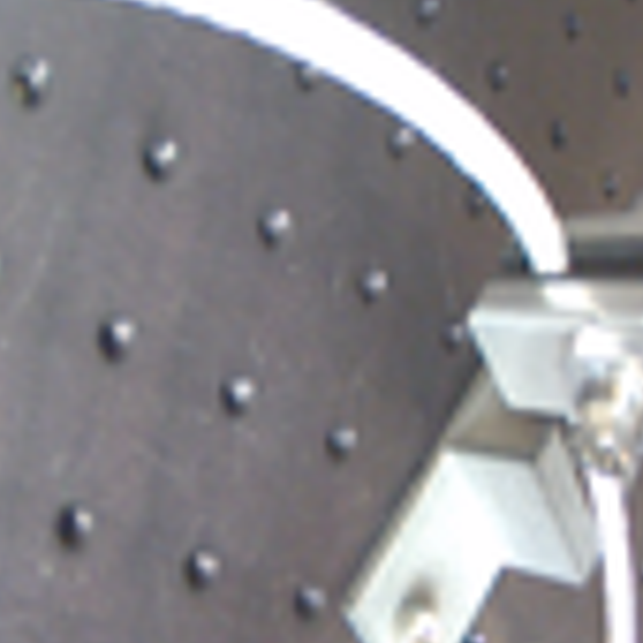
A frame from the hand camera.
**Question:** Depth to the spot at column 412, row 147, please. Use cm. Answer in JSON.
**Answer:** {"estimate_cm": 16.4}

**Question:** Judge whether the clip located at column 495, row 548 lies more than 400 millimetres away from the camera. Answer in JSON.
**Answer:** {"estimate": false}

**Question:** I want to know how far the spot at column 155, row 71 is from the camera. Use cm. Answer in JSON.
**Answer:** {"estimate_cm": 13.1}

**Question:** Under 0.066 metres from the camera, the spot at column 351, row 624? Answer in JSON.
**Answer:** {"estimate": false}

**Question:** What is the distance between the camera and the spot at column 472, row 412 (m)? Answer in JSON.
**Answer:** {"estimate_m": 0.169}

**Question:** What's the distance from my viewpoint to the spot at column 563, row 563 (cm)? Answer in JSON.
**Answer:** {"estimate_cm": 15.8}

